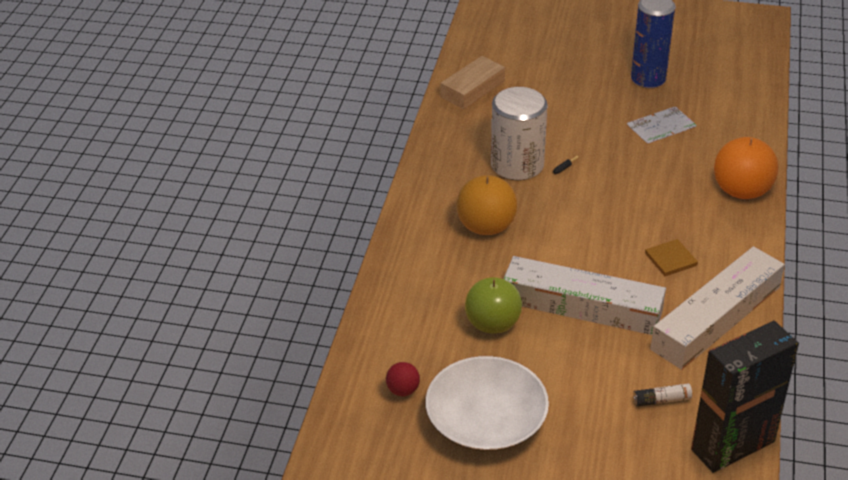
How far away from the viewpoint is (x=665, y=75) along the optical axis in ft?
6.528

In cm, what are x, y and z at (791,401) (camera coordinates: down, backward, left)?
(31.6, -261.9, -72.0)

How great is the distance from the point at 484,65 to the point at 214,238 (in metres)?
1.180

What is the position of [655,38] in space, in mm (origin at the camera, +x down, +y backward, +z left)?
(-291, -1933, -335)

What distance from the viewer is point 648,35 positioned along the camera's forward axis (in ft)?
6.340

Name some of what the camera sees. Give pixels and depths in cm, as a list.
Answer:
- ball (402,379): 152.1 cm
- block (472,82): 197.1 cm

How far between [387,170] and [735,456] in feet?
5.970

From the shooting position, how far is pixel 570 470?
1463 mm

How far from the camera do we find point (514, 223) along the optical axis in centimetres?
177.2

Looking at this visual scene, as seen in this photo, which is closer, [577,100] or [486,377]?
[486,377]

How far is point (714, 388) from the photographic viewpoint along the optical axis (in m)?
1.391

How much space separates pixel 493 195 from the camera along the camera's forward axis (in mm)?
1708

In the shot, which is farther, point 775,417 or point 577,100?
point 577,100

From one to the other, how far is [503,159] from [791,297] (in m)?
1.241

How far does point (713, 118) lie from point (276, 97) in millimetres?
1685

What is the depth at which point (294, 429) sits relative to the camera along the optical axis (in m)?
2.587

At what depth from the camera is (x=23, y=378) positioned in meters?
2.698

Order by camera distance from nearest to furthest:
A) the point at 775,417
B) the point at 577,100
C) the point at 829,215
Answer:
the point at 775,417, the point at 577,100, the point at 829,215
